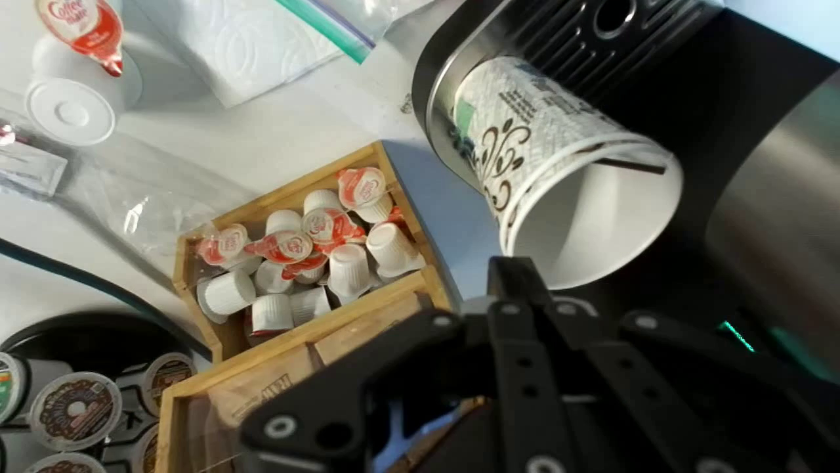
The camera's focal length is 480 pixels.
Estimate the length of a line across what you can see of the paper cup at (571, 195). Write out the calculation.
Actual size ≈ 12.4 cm
Edges: (457, 125), (649, 244)
Size in the image = √((649 - 457)² + (244 - 125)²) = 226 px
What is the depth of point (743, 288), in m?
0.180
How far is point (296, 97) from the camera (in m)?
0.311
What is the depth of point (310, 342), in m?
0.264
